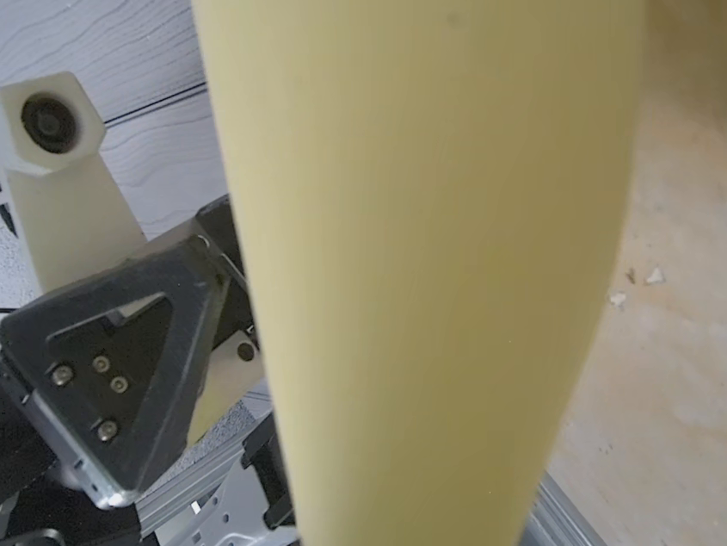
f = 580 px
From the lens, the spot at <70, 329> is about 18.3 centimeters away.
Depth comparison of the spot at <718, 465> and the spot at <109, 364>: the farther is the spot at <109, 364>.
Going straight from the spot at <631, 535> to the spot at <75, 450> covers 20.5 centimeters.
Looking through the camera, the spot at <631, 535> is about 23.5 centimeters away.
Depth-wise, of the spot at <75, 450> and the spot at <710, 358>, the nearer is the spot at <710, 358>.
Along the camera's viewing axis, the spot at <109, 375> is 18.7 centimeters out.
